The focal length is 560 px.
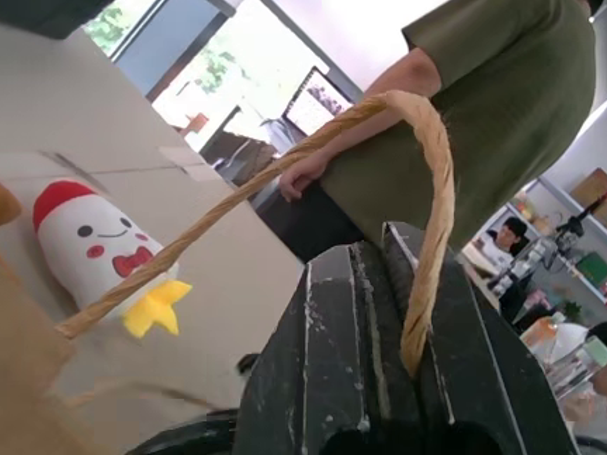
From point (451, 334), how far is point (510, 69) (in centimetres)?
107.9

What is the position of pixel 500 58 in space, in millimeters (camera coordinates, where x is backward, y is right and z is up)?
(-1025, 371, 320)

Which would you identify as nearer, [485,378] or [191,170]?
[485,378]

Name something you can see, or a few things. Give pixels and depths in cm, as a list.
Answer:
- person (472, 66): 99.4 cm

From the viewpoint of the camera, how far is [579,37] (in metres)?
1.03

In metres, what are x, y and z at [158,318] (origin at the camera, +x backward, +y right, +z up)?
(-0.333, -0.086, -0.053)

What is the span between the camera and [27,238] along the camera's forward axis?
352 millimetres

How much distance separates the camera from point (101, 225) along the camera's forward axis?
34.1cm

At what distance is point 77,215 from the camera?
34.1cm

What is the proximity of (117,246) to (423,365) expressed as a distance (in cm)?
30.0

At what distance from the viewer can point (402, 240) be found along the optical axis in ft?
0.27

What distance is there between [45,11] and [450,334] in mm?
605

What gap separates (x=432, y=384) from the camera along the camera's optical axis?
5.9cm

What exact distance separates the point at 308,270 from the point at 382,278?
0.034ft

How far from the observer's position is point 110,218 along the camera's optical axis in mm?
349

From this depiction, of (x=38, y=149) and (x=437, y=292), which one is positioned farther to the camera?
(x=38, y=149)

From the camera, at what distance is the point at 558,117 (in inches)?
42.30
